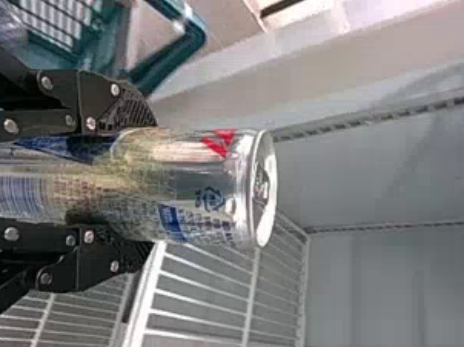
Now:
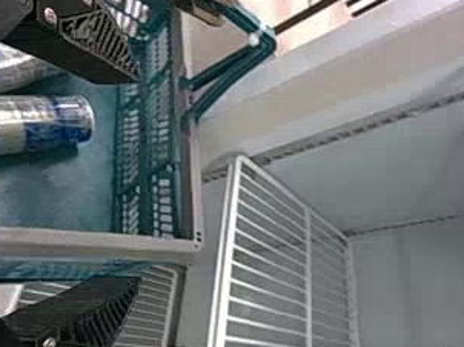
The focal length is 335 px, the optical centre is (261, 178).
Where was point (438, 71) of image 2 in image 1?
[391, 82]
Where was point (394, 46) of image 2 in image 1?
[344, 51]
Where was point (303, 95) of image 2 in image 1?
[252, 91]
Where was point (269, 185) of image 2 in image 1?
hidden
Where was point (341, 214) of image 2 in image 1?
[299, 211]
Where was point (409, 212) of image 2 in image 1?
[367, 216]
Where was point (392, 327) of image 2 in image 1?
[337, 327]
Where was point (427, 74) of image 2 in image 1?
[380, 84]
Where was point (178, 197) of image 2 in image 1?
moved
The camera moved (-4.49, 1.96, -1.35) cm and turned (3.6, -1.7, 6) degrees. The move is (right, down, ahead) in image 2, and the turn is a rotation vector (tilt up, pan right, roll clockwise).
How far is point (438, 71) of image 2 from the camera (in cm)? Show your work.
Match in image 1: (391, 82)
Lens distortion: small
With the camera's turn undone = (391, 82) rotated by (-3.6, 1.7, -6) degrees = (391, 90)
Shift in x = 391 - 438 = -47 px
Pixels from centre = 391 - 261 = 130 px
Depth = (focal length * move right - pixels from centre * move ahead) / shift = (335 * (-4.49) - 130 * (-1.35)) / (-47) = (-1504.15 - (-175.5)) / (-47) = -1328.65 / (-47) = 28.3 cm
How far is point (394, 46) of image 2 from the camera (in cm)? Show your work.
Match in image 1: (344, 51)
Lens distortion: small
With the camera's turn undone = (344, 51) rotated by (-3.6, 1.7, -6) degrees = (340, 65)
Shift in x = 340 - 394 = -54 px
Pixels from centre = 340 - 261 = 79 px
Depth = (focal length * move right - pixels from centre * move ahead) / shift = (335 * (-4.49) - 79 * (-1.35)) / (-54) = (-1504.15 - (-106.65)) / (-54) = -1397.5 / (-54) = 25.9 cm
